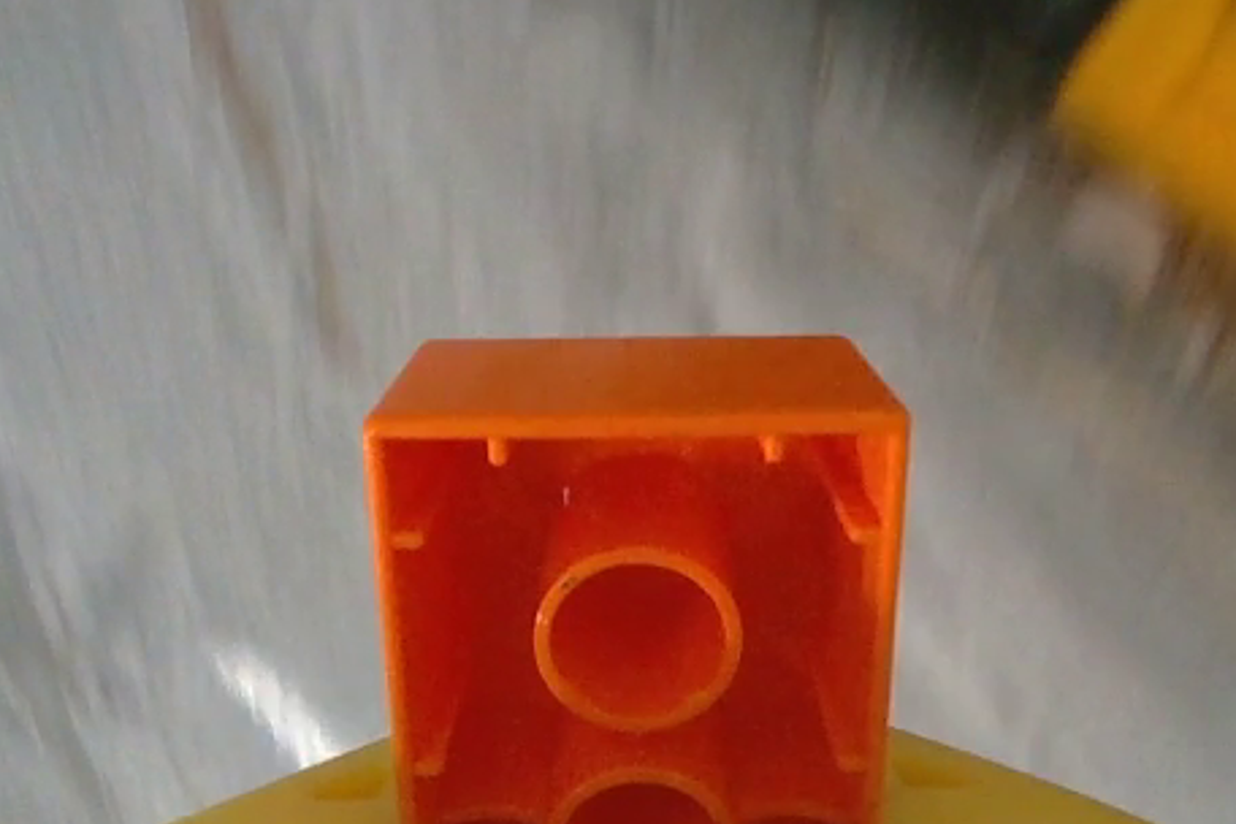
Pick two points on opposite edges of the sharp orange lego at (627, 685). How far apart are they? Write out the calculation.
Real size ~ 3.0 cm
Opposite edges: (394, 685), (887, 685)
Apparent size = 887 - 394 = 493 px
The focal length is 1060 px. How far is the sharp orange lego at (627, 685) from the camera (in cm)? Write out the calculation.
Depth = focal length * real size / apparent size = 1060 * 3.0 / 493 = 6.5 cm
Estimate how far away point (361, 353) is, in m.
0.233
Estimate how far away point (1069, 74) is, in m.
0.186
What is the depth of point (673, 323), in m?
0.224
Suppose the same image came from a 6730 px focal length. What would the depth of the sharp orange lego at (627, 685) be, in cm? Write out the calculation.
Depth = focal length * real size / apparent size = 6730 * 3.0 / 493 = 41.0 cm
